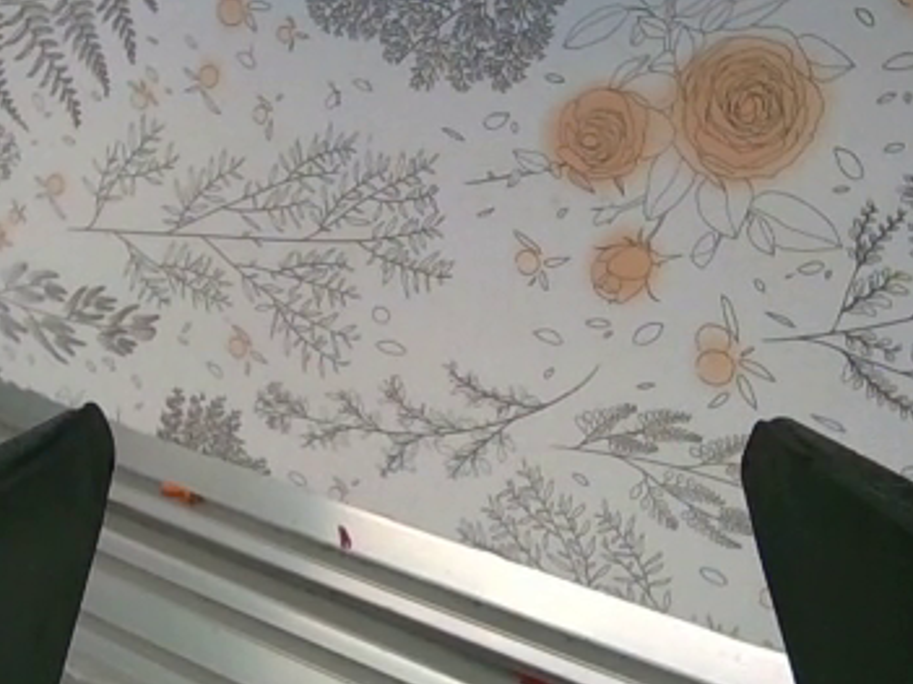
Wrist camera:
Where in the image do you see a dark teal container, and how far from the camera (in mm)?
No dark teal container in view, so I can't say.
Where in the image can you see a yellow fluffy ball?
This image doesn't seem to have a yellow fluffy ball in it.
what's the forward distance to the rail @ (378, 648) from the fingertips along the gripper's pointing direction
Around 57 mm forward.
